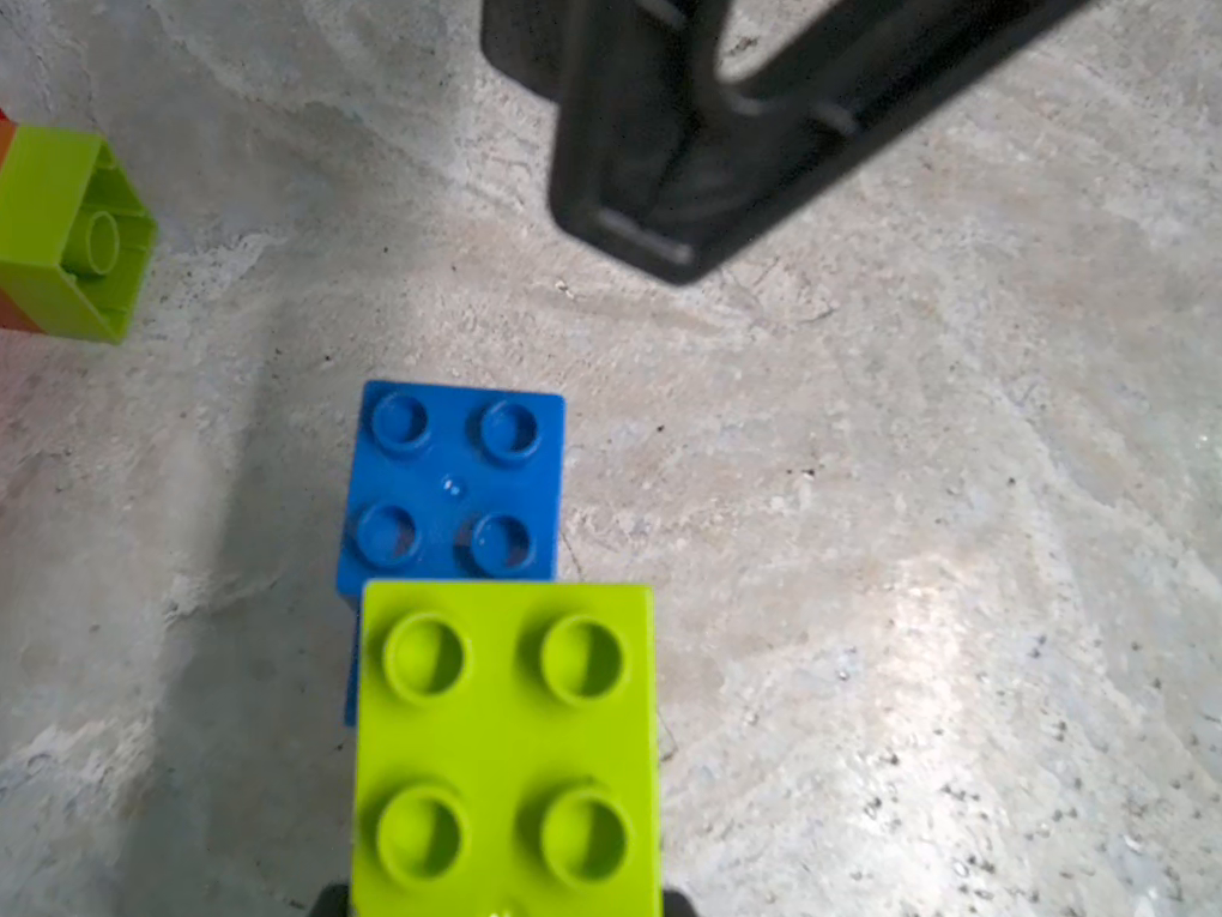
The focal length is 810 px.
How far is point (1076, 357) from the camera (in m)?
0.19
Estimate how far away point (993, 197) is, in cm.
20.3
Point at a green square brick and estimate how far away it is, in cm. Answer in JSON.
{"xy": [67, 236], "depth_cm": 16.4}
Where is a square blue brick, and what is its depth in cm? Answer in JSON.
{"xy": [458, 456], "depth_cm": 12.4}
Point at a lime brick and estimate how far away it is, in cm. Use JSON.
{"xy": [506, 855], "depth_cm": 8.2}
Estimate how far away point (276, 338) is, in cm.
19.0
